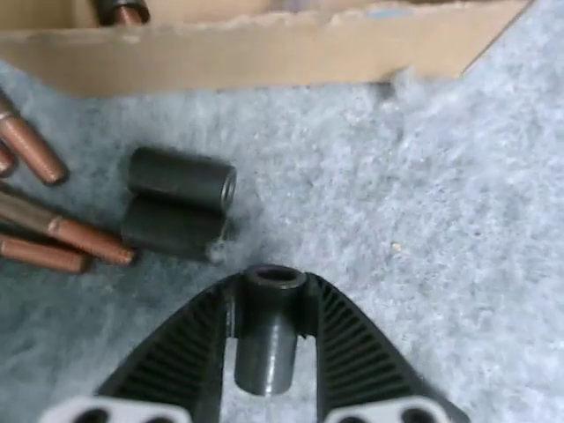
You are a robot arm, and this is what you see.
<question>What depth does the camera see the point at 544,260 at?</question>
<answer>The camera is 0.143 m from the point at 544,260.</answer>
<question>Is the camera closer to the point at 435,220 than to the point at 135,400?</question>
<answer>no</answer>
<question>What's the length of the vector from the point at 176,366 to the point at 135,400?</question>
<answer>About 0.012 m apart.</answer>
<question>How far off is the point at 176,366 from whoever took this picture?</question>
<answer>It's 0.085 m away.</answer>
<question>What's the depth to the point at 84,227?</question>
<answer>Roughly 0.139 m from the viewpoint.</answer>
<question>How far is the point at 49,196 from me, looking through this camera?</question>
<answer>0.146 m.</answer>
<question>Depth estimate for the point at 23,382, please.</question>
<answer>Roughly 0.139 m from the viewpoint.</answer>
